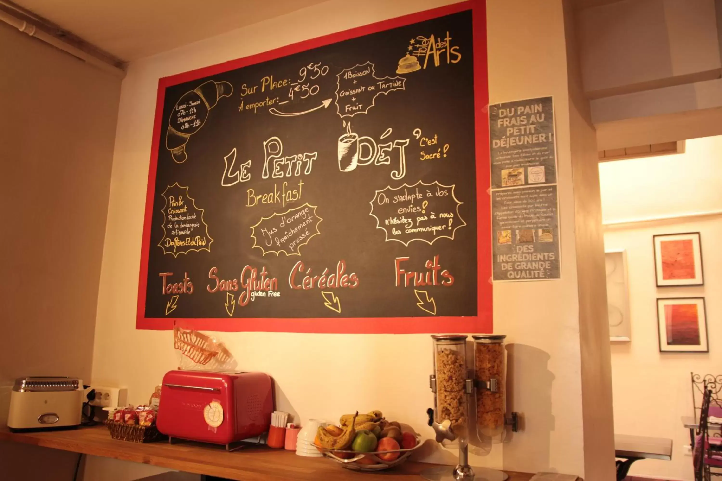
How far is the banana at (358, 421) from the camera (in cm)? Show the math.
Edges: (339, 420), (376, 418)
Real size ≈ 13.8 cm
Size in pixels = √((376 - 339)² + (420 - 418)²) = 37 px
Focal length ≈ 520 px
Distance from the camera = focal length · real size / size in pixels = 520 · 13.8 / 37 = 193.9 cm
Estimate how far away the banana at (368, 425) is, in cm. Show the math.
Edges: (355, 426), (379, 426)
Real size ≈ 8.9 cm
Size in pixels = 379 - 355 = 24 px
Distance from the camera = focal length · real size / size in pixels = 520 · 8.9 / 24 = 192.8 cm
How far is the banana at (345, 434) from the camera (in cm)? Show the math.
Edges: (314, 443), (357, 412)
Real size ≈ 18.9 cm
Size in pixels = √((357 - 314)² + (443 - 412)²) = 53 px
Distance from the camera = focal length · real size / size in pixels = 520 · 18.9 / 53 = 185.4 cm
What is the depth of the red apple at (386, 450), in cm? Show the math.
Edges: (388, 436), (388, 461)
Real size ≈ 8.6 cm
Size in pixels = 461 - 436 = 25 px
Distance from the camera = focal length · real size / size in pixels = 520 · 8.6 / 25 = 178.9 cm
